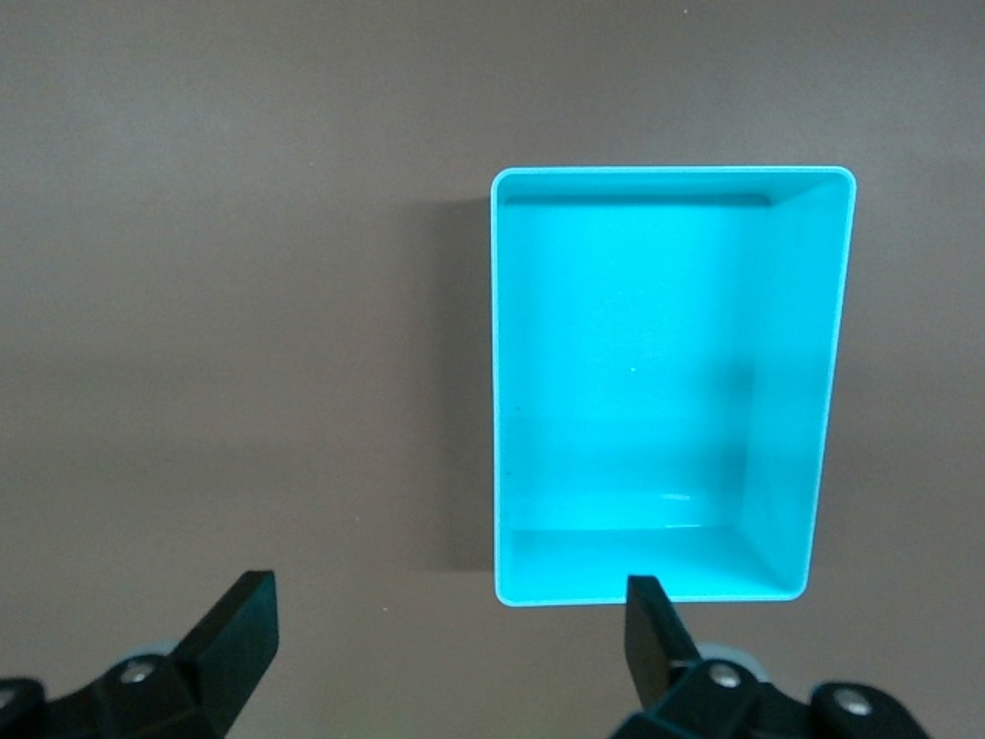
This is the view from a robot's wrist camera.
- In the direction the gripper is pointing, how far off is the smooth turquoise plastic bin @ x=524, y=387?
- 0.352 m
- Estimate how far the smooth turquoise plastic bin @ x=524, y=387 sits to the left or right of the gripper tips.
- 0.038 m to the right
